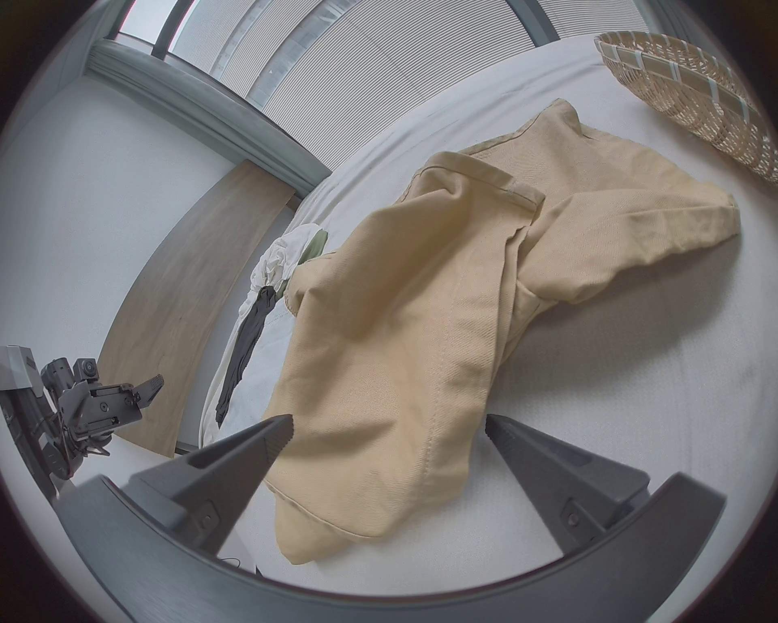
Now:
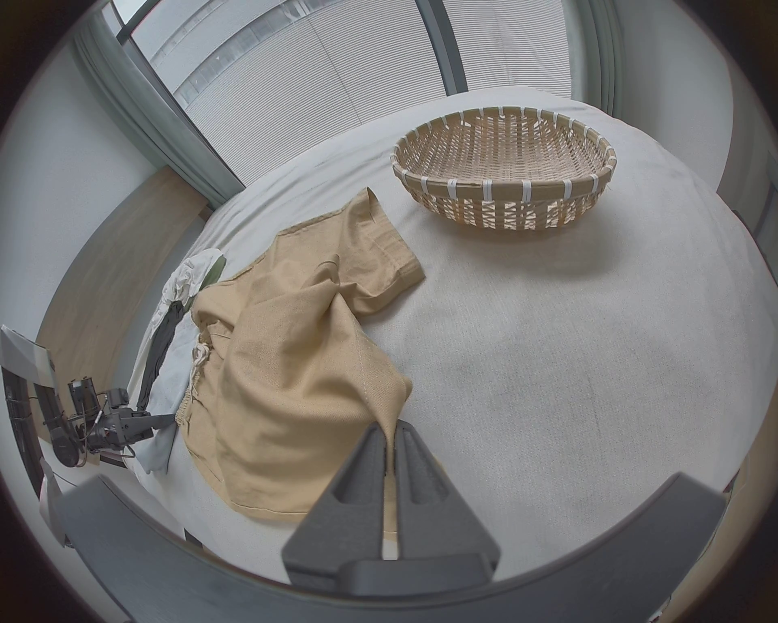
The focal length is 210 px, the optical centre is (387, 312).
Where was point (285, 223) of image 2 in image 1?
[416, 167]
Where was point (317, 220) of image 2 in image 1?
[483, 147]
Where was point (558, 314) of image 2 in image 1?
out of view
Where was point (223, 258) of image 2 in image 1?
[323, 232]
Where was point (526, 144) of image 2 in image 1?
out of view
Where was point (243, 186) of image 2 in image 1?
[330, 171]
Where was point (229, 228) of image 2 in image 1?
[325, 204]
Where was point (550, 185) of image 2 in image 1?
out of view
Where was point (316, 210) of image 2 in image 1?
[465, 144]
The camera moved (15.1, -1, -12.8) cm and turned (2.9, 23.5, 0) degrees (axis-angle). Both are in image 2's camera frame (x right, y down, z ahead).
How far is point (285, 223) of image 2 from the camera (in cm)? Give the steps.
In image 1: (416, 167)
Lens distortion: too large to triangulate
Estimated depth ≈ 42.9 cm
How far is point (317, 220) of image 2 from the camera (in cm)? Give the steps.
In image 1: (483, 147)
Lens distortion: too large to triangulate
Estimated depth ≈ 35.3 cm
